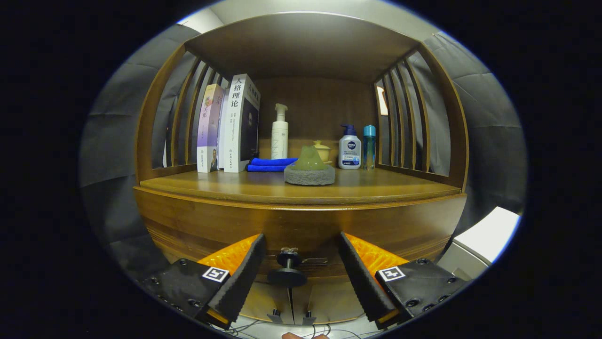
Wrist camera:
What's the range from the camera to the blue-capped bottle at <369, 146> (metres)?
0.395 metres.
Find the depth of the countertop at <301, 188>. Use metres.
0.182 metres.
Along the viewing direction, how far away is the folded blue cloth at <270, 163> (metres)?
0.322 metres.
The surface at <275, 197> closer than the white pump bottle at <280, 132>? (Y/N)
Y.
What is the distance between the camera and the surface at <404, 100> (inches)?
11.9 inches.
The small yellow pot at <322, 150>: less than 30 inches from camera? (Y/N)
Y.
